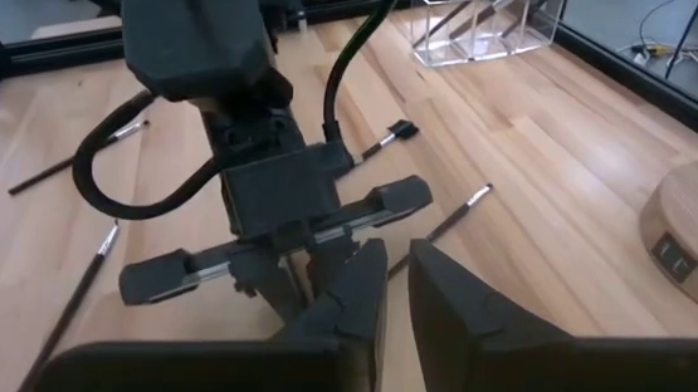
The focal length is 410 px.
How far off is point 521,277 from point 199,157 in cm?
31.1

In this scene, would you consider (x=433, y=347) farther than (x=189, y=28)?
No

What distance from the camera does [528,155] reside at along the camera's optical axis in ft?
1.240

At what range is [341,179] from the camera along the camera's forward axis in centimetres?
37.1

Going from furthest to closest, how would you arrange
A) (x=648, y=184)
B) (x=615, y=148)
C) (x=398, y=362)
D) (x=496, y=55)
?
(x=496, y=55), (x=615, y=148), (x=648, y=184), (x=398, y=362)

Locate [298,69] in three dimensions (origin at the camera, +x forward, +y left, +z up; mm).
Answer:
(521, 64, 162)

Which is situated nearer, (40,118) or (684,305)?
(684,305)

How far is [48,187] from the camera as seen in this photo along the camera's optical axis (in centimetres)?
38.9

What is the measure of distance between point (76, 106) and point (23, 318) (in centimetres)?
29.7

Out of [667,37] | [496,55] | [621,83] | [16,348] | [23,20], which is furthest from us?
[23,20]

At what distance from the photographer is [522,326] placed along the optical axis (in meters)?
0.062

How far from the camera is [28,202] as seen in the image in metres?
0.375

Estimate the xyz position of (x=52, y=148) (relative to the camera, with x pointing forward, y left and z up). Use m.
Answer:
(0.432, 0.313, 0.050)

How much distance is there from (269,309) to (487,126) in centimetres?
27.9

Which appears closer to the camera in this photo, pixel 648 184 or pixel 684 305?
pixel 684 305

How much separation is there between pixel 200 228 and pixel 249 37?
0.642 feet

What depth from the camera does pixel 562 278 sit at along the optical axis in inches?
11.20

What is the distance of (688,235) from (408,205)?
189 mm

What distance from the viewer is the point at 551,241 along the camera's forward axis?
12.08 inches

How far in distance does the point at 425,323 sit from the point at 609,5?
10.765 feet

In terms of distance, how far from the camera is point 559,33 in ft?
1.726

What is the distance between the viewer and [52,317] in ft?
0.949

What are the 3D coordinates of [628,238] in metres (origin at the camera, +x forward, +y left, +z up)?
(0.305, -0.214, -0.032)
